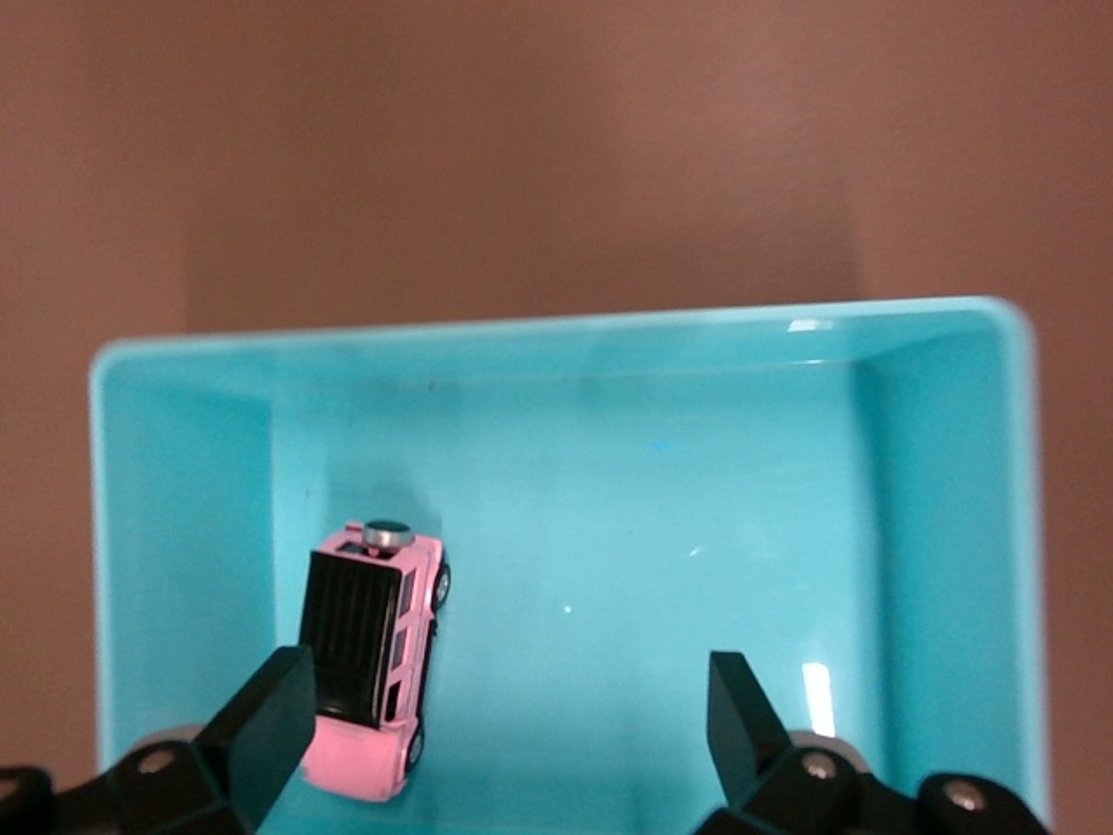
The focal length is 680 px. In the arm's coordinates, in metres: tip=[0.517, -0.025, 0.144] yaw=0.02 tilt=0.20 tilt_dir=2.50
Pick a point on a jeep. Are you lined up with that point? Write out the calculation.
Jeep: at (376, 658)
Spot straight below the gripper: (585, 552)
Gap right in the image: about -0.080 m
Gap up in the image: about -0.034 m
Image right, in the arm's axes = (cos(yaw), sin(yaw)) = (cos(0.02), sin(0.02)) = (1.000, 0.020)
Image up, in the arm's axes = (-sin(yaw), cos(yaw)) = (-0.020, 1.000)
Move = gap right * image right + gap up * image up = -0.080 * (1.000, 0.020) + (-0.034) * (-0.020, 1.000) = (-0.079, -0.036) m
Target = tip + move = (0.517, -0.025) + (-0.079, -0.036) = (0.438, -0.061) m
Distance to move = sqrt((-0.079)^2 + (-0.036)^2) = 0.087 m
Lined up (within 0.02 m)? 0.087 >= 0.02, so no
